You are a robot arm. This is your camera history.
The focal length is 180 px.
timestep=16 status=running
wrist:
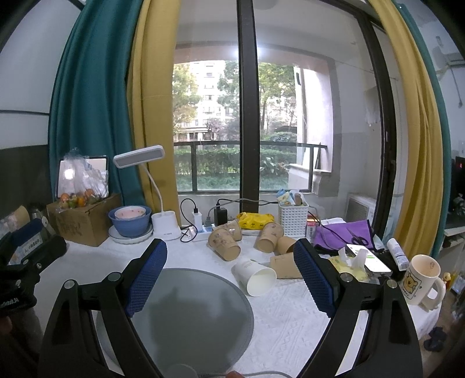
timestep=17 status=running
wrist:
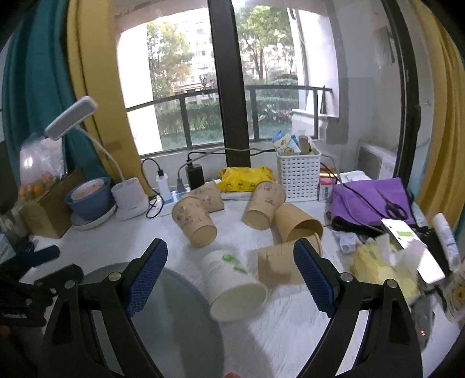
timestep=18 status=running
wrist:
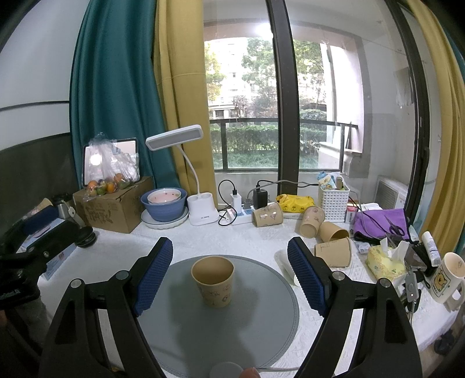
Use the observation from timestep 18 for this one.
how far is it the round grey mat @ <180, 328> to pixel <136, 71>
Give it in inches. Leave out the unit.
31
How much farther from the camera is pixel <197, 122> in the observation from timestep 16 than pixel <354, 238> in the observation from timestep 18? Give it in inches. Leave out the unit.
11
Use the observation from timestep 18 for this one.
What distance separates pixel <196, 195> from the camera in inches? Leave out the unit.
25
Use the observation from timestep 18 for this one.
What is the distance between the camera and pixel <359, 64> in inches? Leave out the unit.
49
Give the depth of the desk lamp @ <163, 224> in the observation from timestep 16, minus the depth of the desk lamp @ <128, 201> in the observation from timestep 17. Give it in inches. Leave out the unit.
6
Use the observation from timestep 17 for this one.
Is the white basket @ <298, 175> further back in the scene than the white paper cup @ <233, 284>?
Yes
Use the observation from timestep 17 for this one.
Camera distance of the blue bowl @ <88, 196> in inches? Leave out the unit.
14
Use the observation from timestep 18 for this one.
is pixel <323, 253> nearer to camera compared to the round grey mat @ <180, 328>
No
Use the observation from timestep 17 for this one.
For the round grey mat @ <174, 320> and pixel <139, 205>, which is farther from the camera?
pixel <139, 205>
